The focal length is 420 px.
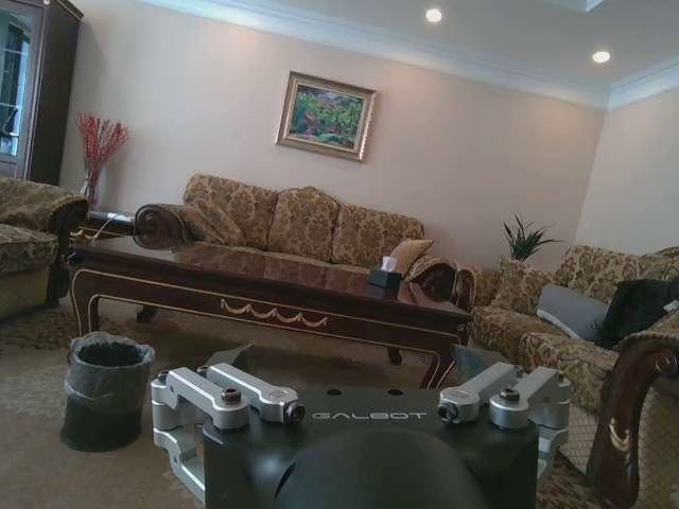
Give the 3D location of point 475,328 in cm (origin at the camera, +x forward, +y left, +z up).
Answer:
(231.2, -79.5, -39.6)

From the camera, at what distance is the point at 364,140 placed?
3561mm

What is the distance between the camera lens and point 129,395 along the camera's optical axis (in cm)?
119.4

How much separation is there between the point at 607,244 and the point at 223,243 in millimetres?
3016

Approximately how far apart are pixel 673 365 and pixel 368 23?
3244mm

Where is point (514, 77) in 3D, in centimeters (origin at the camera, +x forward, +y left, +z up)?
(362.0, -158.9, 158.5)

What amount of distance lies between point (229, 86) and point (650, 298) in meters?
3.234

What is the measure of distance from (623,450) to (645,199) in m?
2.516

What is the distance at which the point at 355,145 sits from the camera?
3.577 m

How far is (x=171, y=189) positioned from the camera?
3512 mm

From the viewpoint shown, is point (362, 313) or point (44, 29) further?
point (44, 29)

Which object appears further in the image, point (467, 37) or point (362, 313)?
point (467, 37)

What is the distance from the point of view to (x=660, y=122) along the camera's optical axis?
3.119 m

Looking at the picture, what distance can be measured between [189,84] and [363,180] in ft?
5.460

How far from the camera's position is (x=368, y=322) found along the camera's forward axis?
5.590 feet

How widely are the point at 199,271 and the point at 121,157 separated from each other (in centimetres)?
240.9

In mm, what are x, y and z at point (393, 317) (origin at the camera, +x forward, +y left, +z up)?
(1703, -243, -247)

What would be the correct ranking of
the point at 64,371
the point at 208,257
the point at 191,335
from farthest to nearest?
the point at 191,335
the point at 208,257
the point at 64,371

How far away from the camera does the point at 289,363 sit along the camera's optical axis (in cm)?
212.0

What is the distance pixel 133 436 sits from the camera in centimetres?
124.7

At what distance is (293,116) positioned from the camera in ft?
11.529

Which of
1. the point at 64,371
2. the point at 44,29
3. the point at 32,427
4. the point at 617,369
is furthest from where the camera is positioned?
the point at 44,29

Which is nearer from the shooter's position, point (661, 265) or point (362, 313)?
point (362, 313)
